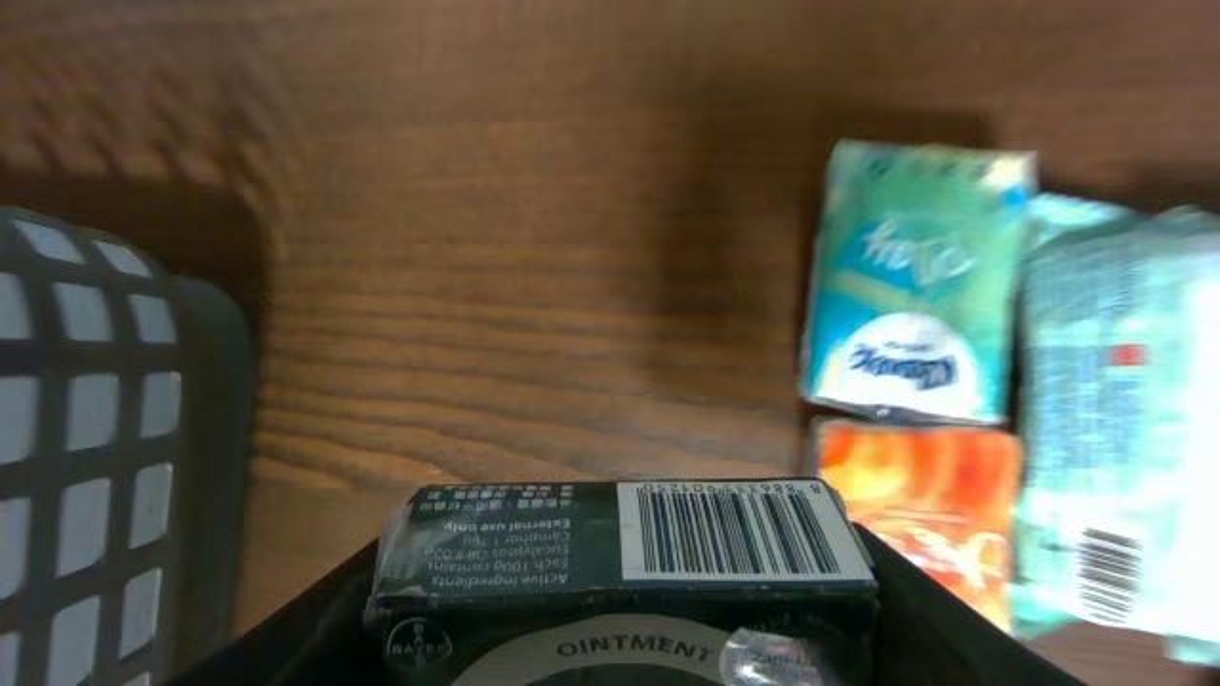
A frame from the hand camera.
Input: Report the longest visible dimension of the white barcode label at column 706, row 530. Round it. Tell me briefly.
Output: I'd put the white barcode label at column 706, row 530 at 1in.
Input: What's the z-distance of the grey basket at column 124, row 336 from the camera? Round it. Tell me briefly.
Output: Its depth is about 7in.
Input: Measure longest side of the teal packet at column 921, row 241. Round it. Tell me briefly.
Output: 3in end to end.
